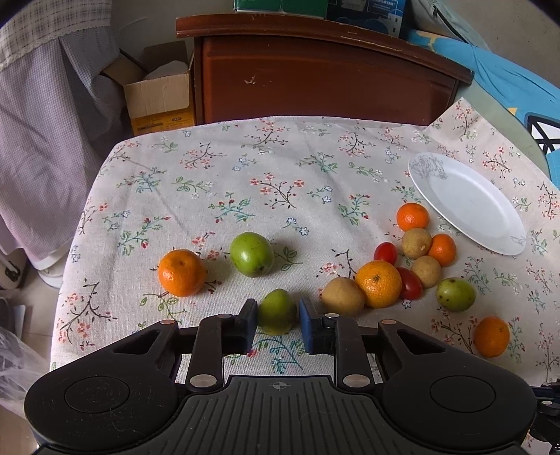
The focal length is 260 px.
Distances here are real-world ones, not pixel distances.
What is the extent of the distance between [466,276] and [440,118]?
33.3cm

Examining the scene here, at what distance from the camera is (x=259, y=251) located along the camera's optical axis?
177 mm

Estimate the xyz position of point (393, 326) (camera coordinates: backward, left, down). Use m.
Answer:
(-0.091, -0.044, 0.033)

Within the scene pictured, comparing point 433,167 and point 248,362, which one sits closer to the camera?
point 248,362

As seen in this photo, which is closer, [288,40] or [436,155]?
[288,40]

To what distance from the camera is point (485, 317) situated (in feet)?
0.580

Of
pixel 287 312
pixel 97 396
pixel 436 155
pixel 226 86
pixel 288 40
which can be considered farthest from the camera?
pixel 436 155

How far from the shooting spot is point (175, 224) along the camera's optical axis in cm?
21.8

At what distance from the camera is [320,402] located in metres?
0.053

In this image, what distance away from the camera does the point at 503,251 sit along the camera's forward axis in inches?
8.57

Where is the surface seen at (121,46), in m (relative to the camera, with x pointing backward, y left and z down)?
(-0.461, 0.435, -0.534)

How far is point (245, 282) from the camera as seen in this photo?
18.8 centimetres

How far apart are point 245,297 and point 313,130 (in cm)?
26.7

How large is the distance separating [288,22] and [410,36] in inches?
17.05

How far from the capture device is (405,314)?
178 mm

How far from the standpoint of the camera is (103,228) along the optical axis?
0.202m

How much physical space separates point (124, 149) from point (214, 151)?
12.6cm

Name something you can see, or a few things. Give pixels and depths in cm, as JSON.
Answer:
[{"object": "cardboard box", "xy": [158, 95], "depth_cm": 38.3}, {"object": "flowered tablecloth", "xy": [280, 175], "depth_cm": 27.8}, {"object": "small green fruit", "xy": [277, 317], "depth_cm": 13.8}, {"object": "wooden cabinet", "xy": [326, 74], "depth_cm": 31.5}, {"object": "plate", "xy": [469, 203], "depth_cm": 28.7}, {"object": "rounder green fruit", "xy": [251, 254], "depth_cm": 17.6}]
